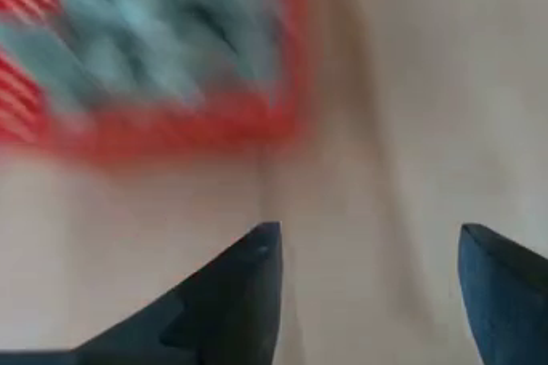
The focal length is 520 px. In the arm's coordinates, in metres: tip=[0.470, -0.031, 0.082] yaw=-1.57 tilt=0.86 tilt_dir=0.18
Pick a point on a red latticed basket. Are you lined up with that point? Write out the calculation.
Red latticed basket: at (2, 117)
Where the gripper would land, going straight down: (397, 309)
Offset right in the image ≈ -0.121 m
Offset up in the image ≈ 0.055 m
Image right, in the arm's axes = (cos(yaw), sin(yaw)) = (cos(-1.57), sin(-1.57)) = (0.001, -1.000)
Image up, in the arm's axes = (-sin(yaw), cos(yaw)) = (1.000, 0.001)
Move = offset right * image right + offset up * image up = -0.121 * (0.001, -1.000) + 0.055 * (1.000, 0.001) = (0.055, 0.121) m
New position = tip + move = (0.470, -0.031) + (0.055, 0.121) = (0.525, 0.090) m
Distance to move = sqrt(0.055^2 + 0.121^2) = 0.133 m
Lined up (within 0.02 m)? 0.133 >= 0.02, so no
